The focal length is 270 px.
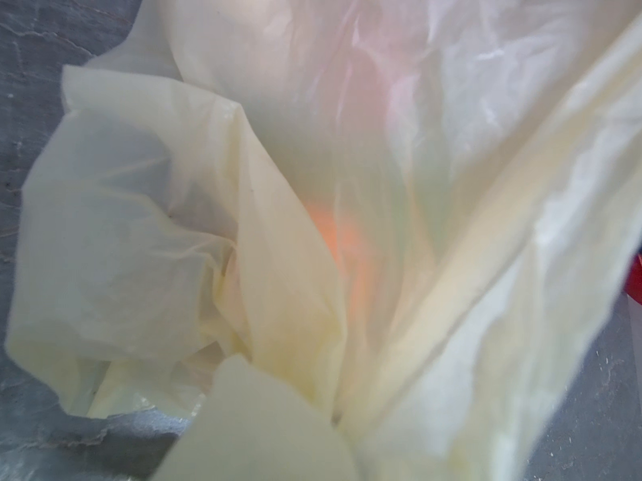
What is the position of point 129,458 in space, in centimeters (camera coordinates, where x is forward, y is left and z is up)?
(11.7, 8.3, -8.8)

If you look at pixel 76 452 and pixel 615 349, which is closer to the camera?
pixel 76 452

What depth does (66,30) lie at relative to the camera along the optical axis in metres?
0.12

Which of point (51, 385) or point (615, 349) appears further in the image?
point (615, 349)

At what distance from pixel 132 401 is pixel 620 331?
2.568ft

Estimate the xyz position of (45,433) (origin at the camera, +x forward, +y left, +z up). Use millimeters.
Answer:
(104, 108, -71)

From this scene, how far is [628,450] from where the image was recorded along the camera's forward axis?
1.530ft

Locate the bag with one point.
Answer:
(135, 229)

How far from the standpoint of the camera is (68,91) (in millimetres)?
118

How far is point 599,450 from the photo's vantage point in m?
0.40

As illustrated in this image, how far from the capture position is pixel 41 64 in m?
0.11

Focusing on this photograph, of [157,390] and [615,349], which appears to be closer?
[157,390]

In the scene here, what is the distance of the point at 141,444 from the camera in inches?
4.70

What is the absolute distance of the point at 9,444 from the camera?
9.8 cm

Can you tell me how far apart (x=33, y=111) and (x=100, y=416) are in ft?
0.42

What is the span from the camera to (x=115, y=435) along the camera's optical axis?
115 mm

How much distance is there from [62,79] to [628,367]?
33.92 inches

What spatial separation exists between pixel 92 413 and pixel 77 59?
0.15 m
